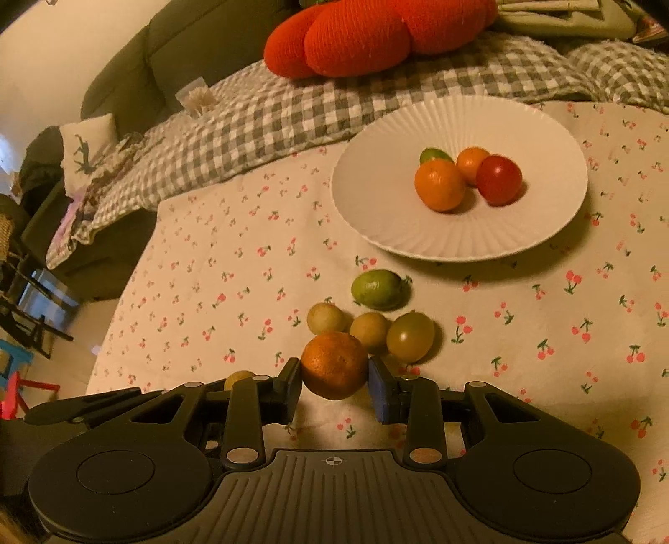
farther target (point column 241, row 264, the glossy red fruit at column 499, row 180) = point column 241, row 264
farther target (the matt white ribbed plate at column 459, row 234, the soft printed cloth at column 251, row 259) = soft printed cloth
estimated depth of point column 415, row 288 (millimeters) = 217
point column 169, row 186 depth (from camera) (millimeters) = 469
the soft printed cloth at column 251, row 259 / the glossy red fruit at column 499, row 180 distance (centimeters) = 24
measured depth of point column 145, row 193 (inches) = 20
